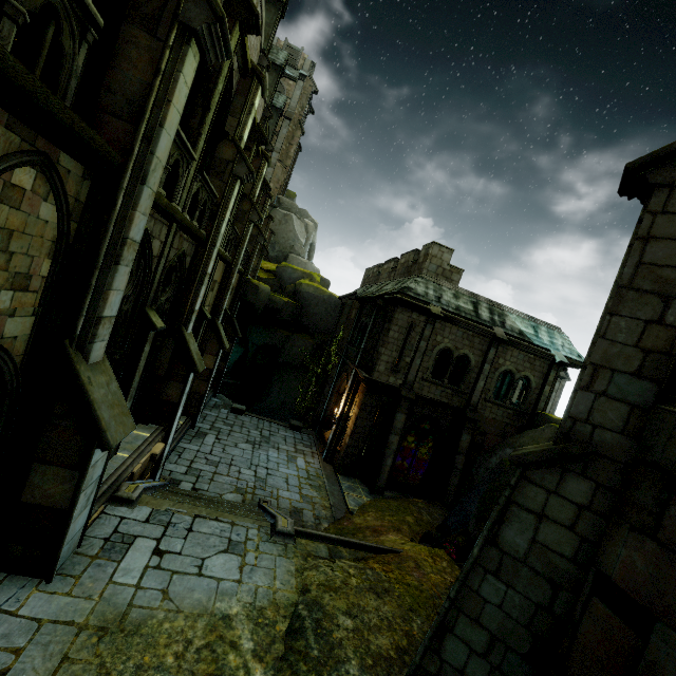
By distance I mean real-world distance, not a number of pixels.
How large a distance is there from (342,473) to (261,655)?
12220 millimetres

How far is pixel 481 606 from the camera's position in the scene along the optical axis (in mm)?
4656

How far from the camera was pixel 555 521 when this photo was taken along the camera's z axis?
4.37m

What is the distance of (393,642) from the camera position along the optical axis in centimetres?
622

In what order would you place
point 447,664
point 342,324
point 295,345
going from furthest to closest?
point 295,345, point 342,324, point 447,664

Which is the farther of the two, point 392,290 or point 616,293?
point 392,290

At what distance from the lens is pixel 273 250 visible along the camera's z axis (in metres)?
36.4

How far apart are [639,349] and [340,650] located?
21.9 ft

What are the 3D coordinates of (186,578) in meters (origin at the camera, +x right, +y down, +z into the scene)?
(-2.86, 4.54, 6.39)

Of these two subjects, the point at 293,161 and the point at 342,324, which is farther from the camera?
the point at 293,161

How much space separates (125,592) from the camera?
5730mm

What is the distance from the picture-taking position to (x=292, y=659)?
217 inches

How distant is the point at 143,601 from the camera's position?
5.68 metres

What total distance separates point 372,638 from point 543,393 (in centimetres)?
1627

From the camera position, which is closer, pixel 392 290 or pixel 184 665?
pixel 184 665

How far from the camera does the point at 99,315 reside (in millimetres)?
5371

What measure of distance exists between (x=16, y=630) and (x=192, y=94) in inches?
404

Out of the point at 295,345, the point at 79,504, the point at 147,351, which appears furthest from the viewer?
the point at 295,345

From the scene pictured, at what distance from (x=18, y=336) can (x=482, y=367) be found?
17.7 meters

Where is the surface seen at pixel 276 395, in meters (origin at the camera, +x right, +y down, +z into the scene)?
(-4.99, 4.65, 27.30)

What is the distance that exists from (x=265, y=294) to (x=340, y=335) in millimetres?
6557

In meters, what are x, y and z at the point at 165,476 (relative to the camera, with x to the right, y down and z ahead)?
(-6.37, 5.12, 12.47)

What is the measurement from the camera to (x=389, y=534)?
1159 cm
